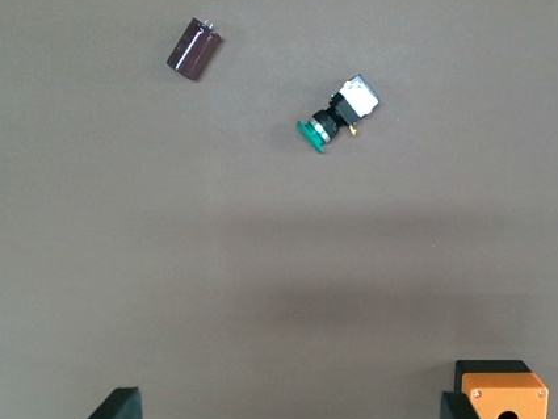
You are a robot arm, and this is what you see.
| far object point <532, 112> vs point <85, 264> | Point <85, 264> |
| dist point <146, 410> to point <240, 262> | 206 mm |
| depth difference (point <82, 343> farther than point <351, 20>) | 85 mm |
